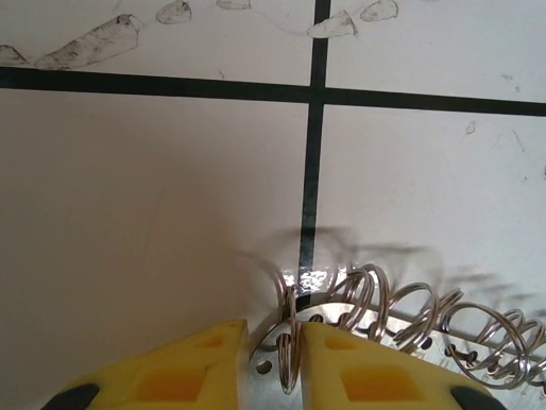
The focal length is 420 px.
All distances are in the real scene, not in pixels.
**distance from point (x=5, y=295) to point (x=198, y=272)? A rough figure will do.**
4 centimetres.

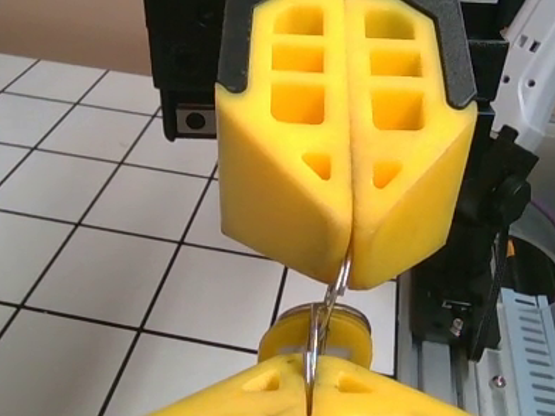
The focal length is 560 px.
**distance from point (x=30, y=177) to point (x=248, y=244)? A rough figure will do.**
53 centimetres.

